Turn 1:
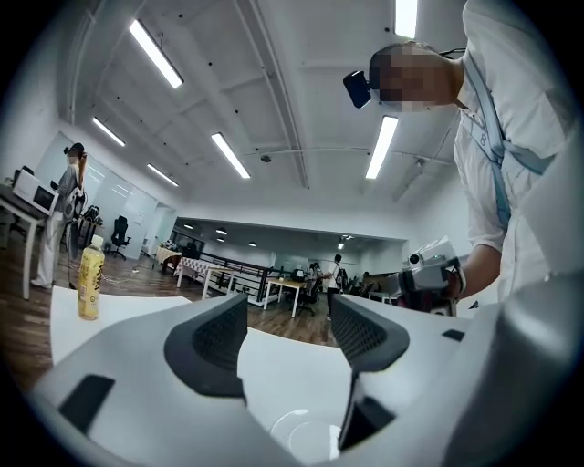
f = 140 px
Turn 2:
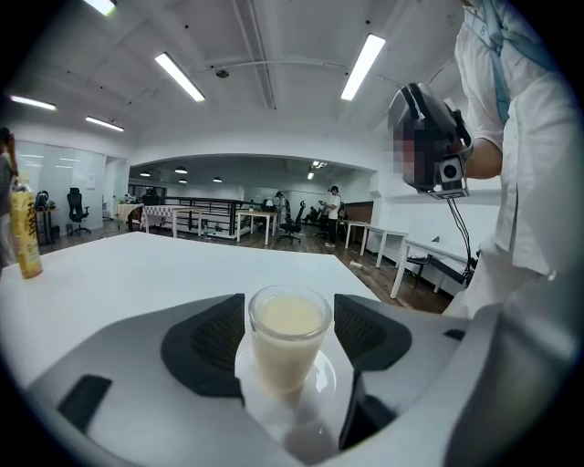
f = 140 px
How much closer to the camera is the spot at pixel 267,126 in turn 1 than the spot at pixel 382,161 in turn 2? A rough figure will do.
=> 0.6 m
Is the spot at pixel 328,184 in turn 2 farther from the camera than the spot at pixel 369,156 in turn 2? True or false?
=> true
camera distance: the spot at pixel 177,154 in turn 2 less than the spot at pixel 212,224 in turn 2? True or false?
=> true
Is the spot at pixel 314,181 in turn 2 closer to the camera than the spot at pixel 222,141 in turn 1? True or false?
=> false
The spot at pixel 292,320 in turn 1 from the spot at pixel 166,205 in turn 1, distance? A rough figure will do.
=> 5.8 m
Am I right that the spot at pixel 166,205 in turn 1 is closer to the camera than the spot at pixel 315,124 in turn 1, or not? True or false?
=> false
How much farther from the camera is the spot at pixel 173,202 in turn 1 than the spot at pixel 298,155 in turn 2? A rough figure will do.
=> 1.4 m
